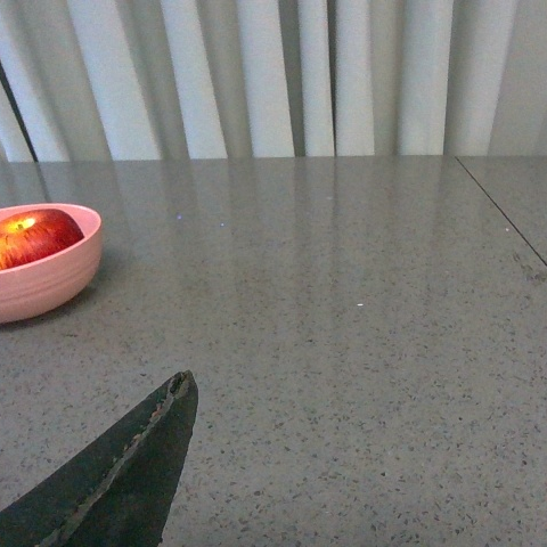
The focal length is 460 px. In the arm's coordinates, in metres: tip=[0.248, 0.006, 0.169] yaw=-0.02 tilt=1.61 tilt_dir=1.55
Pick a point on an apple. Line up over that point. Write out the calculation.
Apple: pixel (27, 238)
Where the gripper would land: below the picture
Offset right in the picture ≈ -0.233 m
Offset up in the picture ≈ 0.225 m
Picture right, in the arm's axes = (cos(yaw), sin(yaw)) = (cos(-0.02), sin(-0.02)) = (1.000, -0.020)
Picture up, in the arm's axes = (-sin(yaw), cos(yaw)) = (0.020, 1.000)
Move = offset right × picture right + offset up × picture up = -0.233 × (1.000, -0.020) + 0.225 × (0.020, 1.000) = (-0.229, 0.230) m
Target = tip + move = (0.248, 0.006) + (-0.229, 0.230) = (0.019, 0.236) m
Length of the move = √((-0.229)² + 0.230²) = 0.325 m
Already lined up (within 0.02 m)? 0.325 ≥ 0.02, so no
